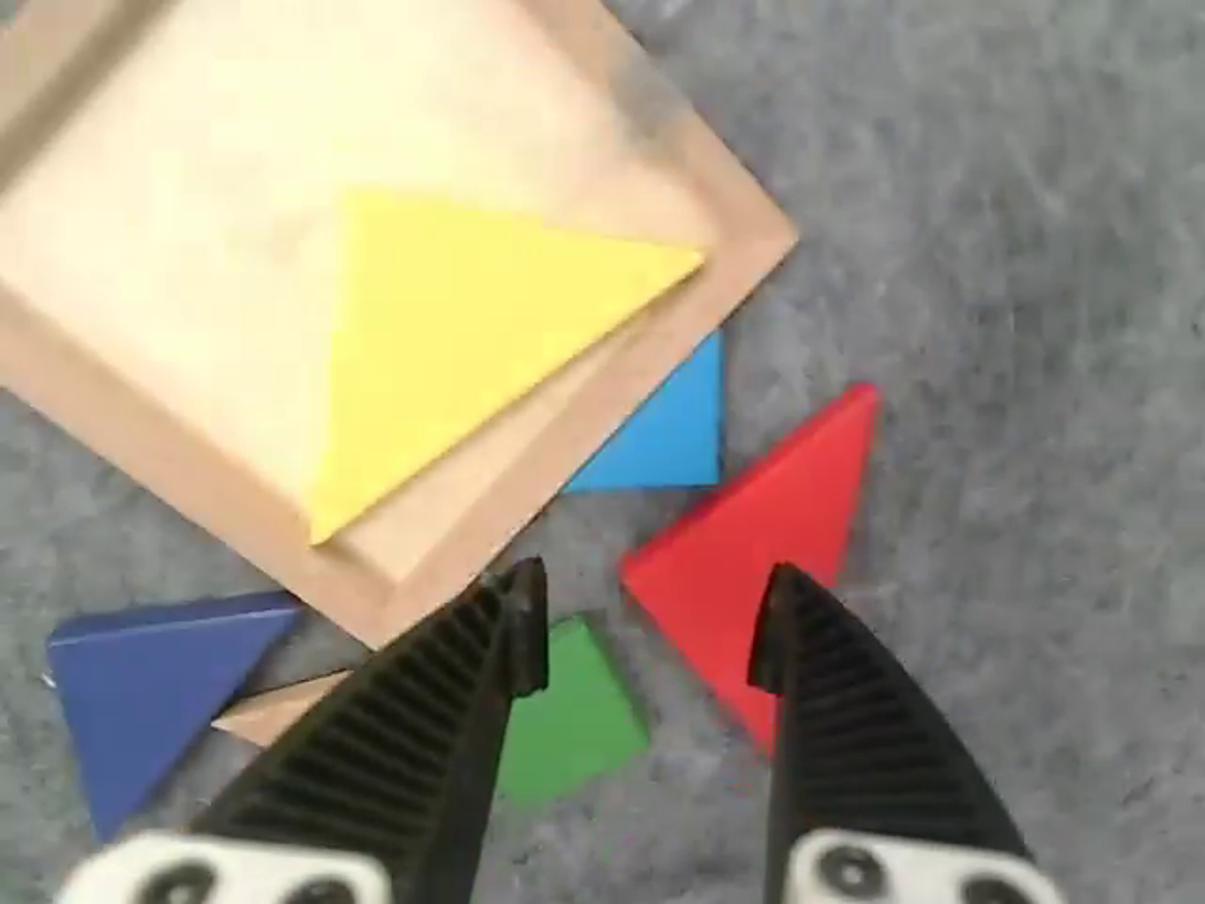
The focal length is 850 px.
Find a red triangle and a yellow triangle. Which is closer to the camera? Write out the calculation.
Red triangle: at (763, 537), depth: about 18.3 cm
Yellow triangle: at (462, 330), depth: about 16.0 cm
Comparison: 16.0 < 18.3
Answer: yellow triangle
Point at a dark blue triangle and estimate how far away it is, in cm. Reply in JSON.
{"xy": [142, 688], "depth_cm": 16.5}
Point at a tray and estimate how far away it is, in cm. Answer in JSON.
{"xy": [153, 226], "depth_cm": 15.3}
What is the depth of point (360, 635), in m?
0.173
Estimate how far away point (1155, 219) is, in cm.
19.1
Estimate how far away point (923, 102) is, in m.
0.176
